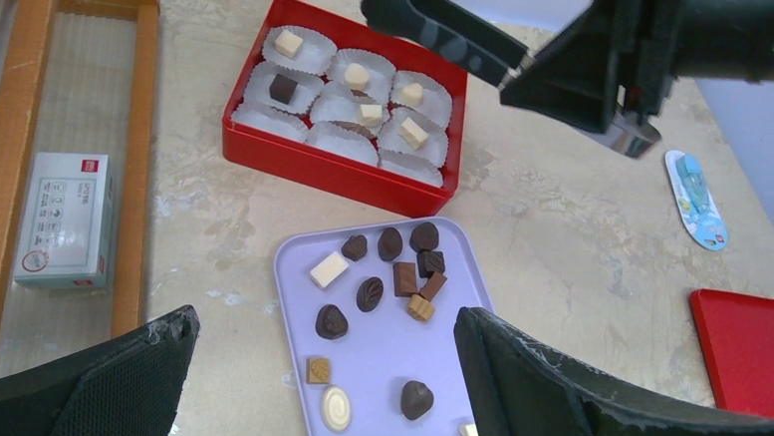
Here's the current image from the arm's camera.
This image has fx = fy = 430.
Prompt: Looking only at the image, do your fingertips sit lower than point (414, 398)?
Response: no

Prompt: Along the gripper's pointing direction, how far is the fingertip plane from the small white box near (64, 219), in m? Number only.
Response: 0.160

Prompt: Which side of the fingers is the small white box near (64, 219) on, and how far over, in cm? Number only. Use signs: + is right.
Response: -22.6

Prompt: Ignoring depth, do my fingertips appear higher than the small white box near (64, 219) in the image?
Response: no

